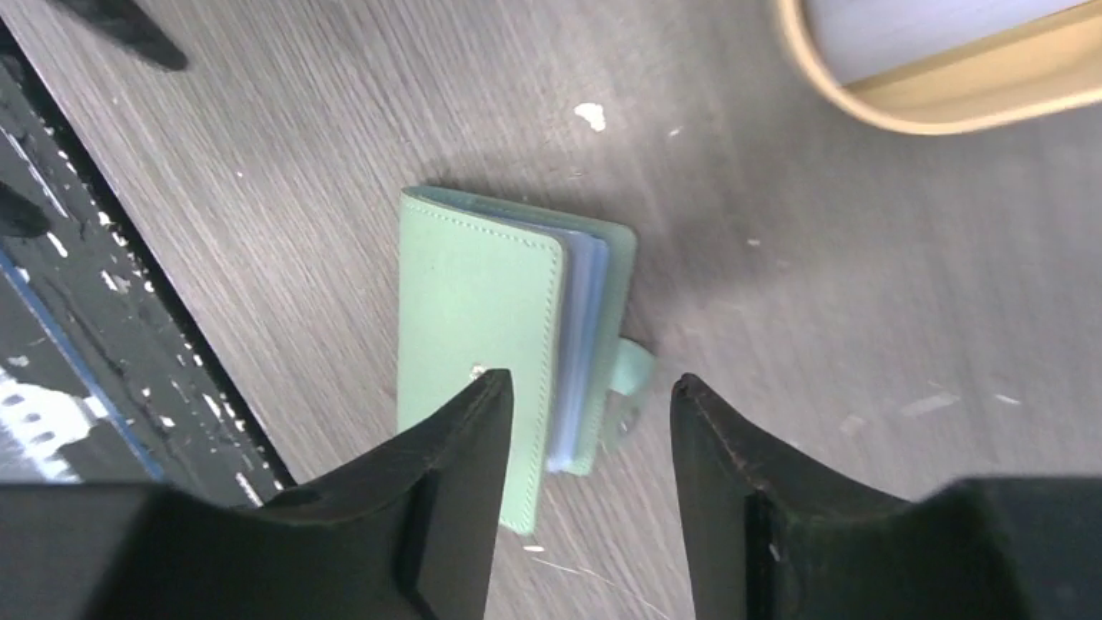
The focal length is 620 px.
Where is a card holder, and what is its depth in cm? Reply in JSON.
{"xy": [487, 246], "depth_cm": 18.5}
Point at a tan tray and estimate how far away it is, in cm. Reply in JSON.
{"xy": [1094, 53], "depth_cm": 15.8}
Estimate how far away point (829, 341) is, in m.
0.215
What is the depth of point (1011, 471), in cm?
22.1
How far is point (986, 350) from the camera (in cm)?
20.7
